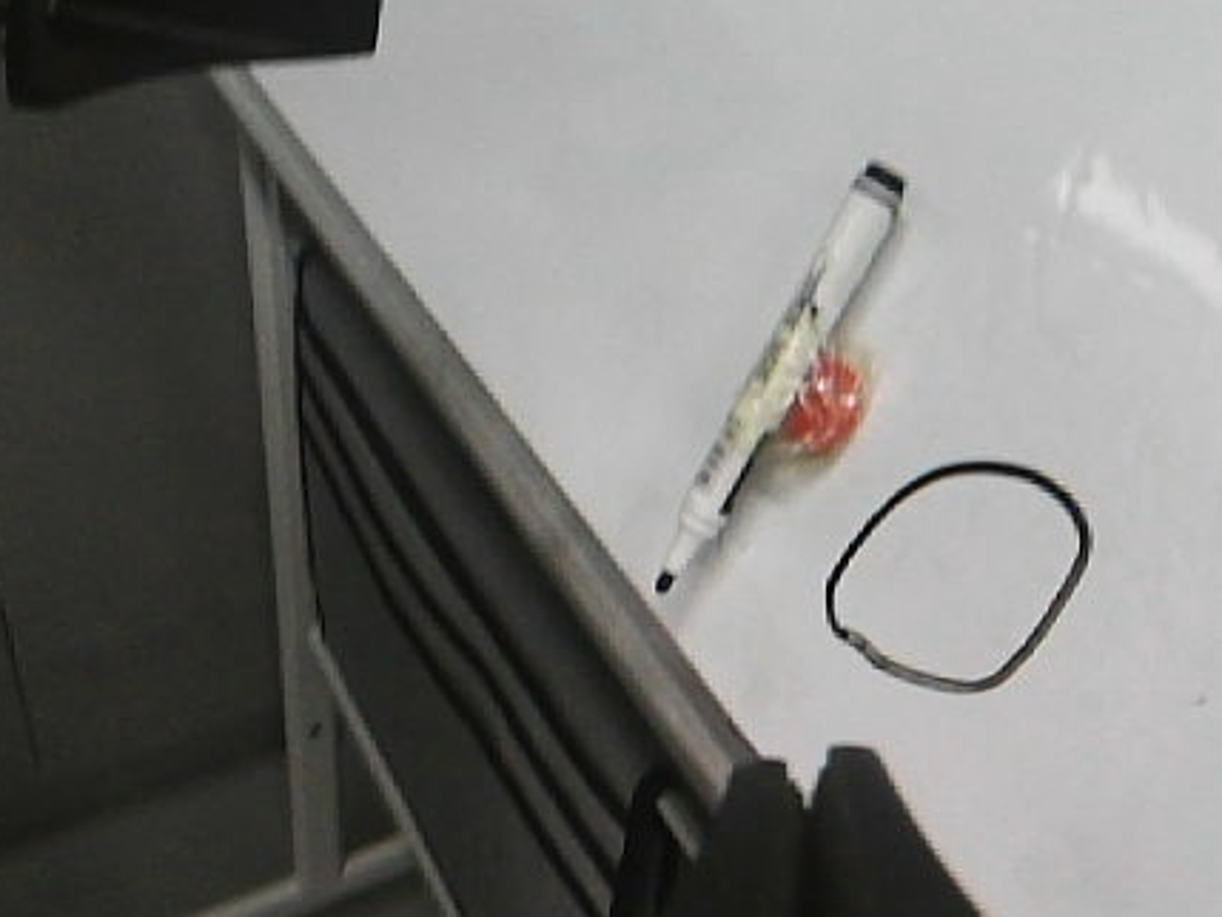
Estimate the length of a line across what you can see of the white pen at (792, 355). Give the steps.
Actual size ≈ 14.0 cm
Endpoints: (665, 590), (892, 172)
Size in the image = √((892 - 665)² + (590 - 172)²) = 476 px
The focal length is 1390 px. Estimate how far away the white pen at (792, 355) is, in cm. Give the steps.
Distance from the camera = focal length · actual size / size in the image = 1390 · 14.0 / 476 = 40.9 cm
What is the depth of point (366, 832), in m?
1.270
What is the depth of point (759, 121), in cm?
45.2
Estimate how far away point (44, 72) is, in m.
0.267
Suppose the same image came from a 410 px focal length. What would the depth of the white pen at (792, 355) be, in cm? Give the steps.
Distance from the camera = focal length · actual size / size in the image = 410 · 14.0 / 476 = 12.1 cm
